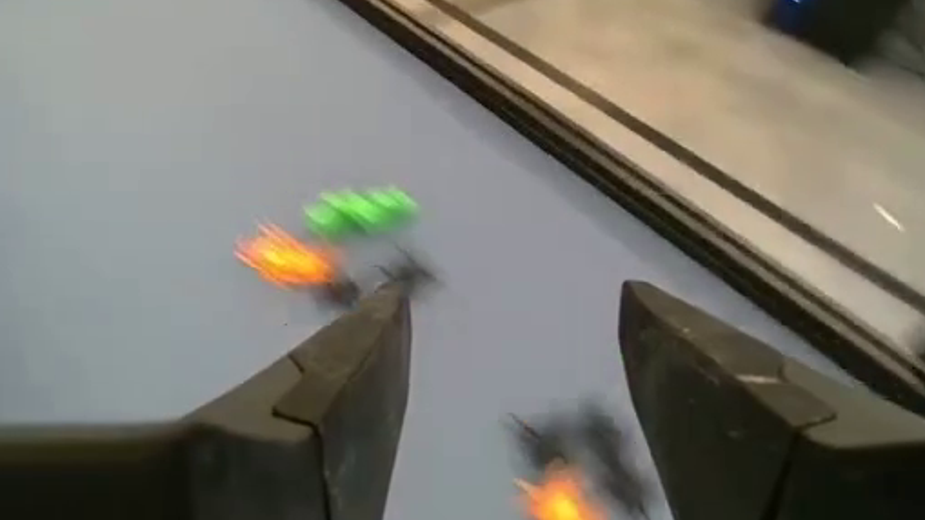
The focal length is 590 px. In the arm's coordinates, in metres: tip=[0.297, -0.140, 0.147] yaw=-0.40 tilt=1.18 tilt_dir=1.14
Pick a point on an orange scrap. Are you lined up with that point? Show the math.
Orange scrap: pixel (567, 517)
Where the gripper would land if lowered vertically: below the picture
Offset right in the picture ≈ 0.045 m
Offset up in the picture ≈ 0.020 m
Picture right, in the arm's axes = (cos(yaw), sin(yaw)) = (cos(-0.40), sin(-0.40)) = (0.921, -0.389)
Picture up, in the arm's axes = (-sin(yaw), cos(yaw)) = (0.389, 0.921)
Move = offset right * picture right + offset up * picture up = 0.045 * (0.921, -0.389) + 0.020 * (0.389, 0.921) = (0.049, 0.001) m
Target = tip + move = (0.297, -0.140) + (0.049, 0.001) = (0.346, -0.139) m
Length of the move = sqrt(0.049^2 + 0.001^2) = 0.049 m
Lined up (within 0.02 m)? 0.049 >= 0.02, so no
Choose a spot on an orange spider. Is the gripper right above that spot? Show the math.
Orange spider: pixel (293, 264)
Where the gripper would land if lowered vertically: below the picture
Offset right in the picture ≈ -0.085 m
Offset up in the picture ≈ 0.134 m
Picture right, in the arm's axes = (cos(yaw), sin(yaw)) = (cos(-0.40), sin(-0.40)) = (0.921, -0.389)
Picture up, in the arm's axes = (-sin(yaw), cos(yaw)) = (0.389, 0.921)
Move = offset right * picture right + offset up * picture up = -0.085 * (0.921, -0.389) + 0.134 * (0.389, 0.921) = (-0.026, 0.156) m
Target = tip + move = (0.297, -0.140) + (-0.026, 0.156) = (0.271, 0.016) m
Length of the move = sqrt((-0.026)^2 + 0.156^2) = 0.158 m
Lined up (within 0.02 m)? 0.158 >= 0.02, so no
